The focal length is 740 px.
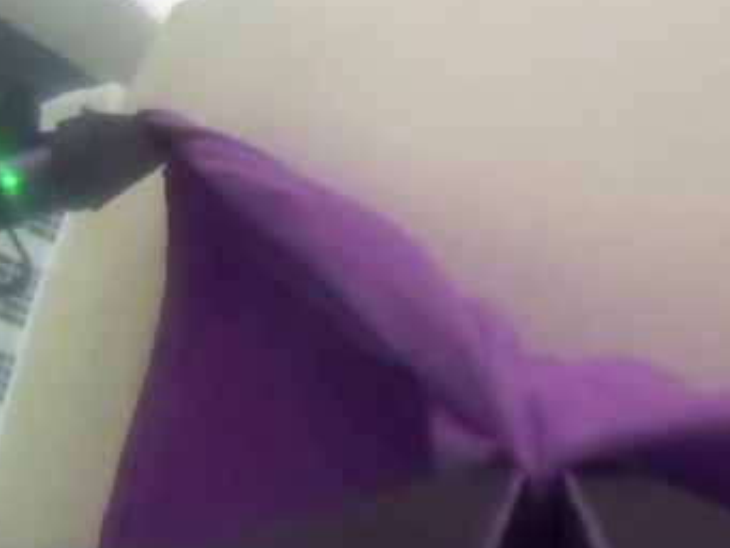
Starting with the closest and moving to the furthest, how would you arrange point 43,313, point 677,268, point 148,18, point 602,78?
1. point 677,268
2. point 602,78
3. point 43,313
4. point 148,18

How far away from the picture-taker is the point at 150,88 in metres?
0.807

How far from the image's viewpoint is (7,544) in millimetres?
700

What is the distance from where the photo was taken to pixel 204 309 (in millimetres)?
521

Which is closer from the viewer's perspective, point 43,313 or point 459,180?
point 459,180

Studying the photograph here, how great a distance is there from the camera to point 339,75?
0.551 m

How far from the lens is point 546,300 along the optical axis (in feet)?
1.167

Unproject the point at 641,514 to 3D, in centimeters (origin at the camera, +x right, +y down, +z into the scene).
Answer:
(2.5, 2.3, 6.3)

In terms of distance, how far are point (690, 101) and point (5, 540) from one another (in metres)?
0.777

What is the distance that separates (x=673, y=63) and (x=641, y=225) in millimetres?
97

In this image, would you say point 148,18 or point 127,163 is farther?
point 148,18

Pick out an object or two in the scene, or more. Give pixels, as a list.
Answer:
- bunched cloth (358, 255)

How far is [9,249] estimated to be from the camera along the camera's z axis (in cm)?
111.7

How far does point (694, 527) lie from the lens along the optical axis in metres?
0.057

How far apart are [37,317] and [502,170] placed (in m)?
0.624

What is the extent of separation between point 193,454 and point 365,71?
295 mm

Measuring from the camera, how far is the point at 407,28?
0.517 meters

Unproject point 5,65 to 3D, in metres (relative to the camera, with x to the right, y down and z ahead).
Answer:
(-0.902, -0.487, 1.592)
